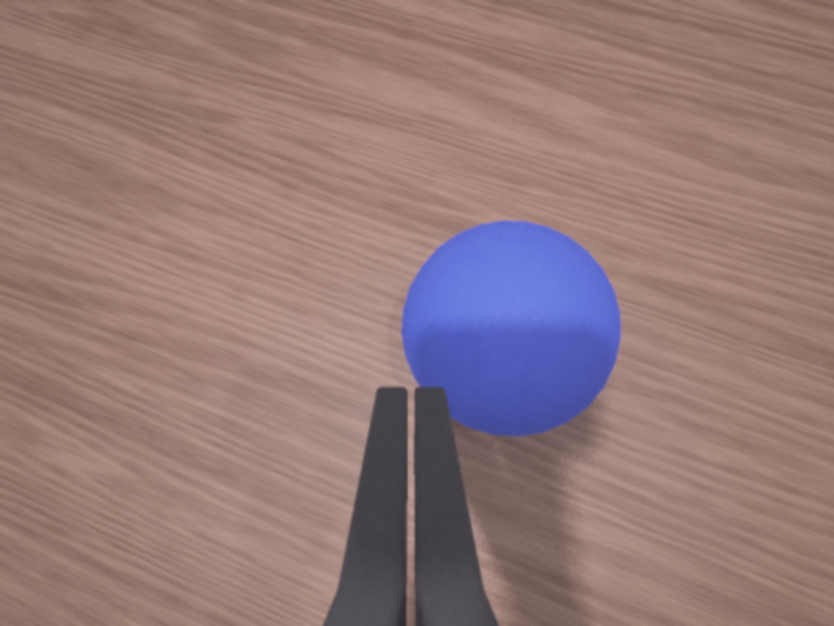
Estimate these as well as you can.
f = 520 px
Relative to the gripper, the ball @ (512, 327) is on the right.
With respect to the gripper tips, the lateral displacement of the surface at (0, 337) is one hundred forty-three millimetres left.
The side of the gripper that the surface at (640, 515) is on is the right.
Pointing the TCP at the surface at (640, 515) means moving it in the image down.
